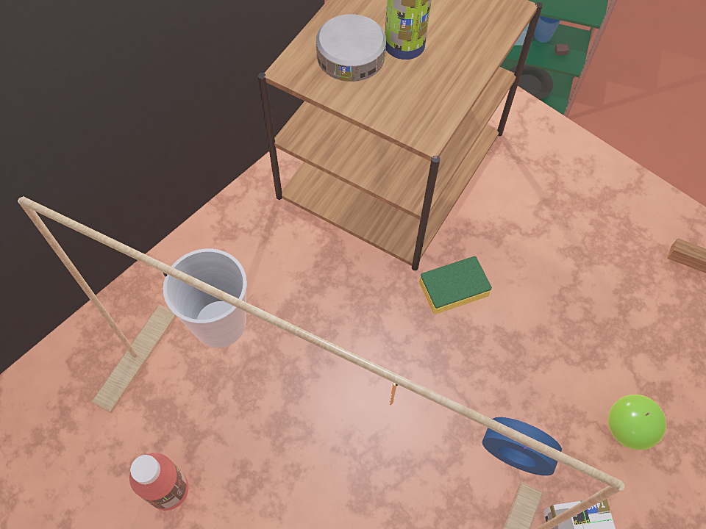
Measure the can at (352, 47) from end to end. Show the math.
Actual size ≈ 8.3 cm
Edges: (316, 47), (385, 47)
Size in the image = 385 − 316 = 69 px
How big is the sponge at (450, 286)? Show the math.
Actual size ≈ 9.2 cm
Edges: (425, 295), (485, 274)
Size in the image = √((485 − 425)² + (295 − 274)²) = 64 px
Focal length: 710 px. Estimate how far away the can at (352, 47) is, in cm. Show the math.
Distance = focal length × actual size ÷ size in the image = 710 × 8.3 ÷ 69 = 85.4 cm
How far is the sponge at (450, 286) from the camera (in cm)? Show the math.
Distance = focal length × actual size ÷ size in the image = 710 × 9.2 ÷ 64 = 102.1 cm
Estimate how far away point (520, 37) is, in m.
2.078
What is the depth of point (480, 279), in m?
1.020
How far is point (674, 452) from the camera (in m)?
0.935
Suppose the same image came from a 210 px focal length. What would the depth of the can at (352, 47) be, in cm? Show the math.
Distance = focal length × actual size ÷ size in the image = 210 × 8.3 ÷ 69 = 25.3 cm
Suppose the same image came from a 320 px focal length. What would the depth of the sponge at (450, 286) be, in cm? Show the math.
Distance = focal length × actual size ÷ size in the image = 320 × 9.2 ÷ 64 = 46.0 cm
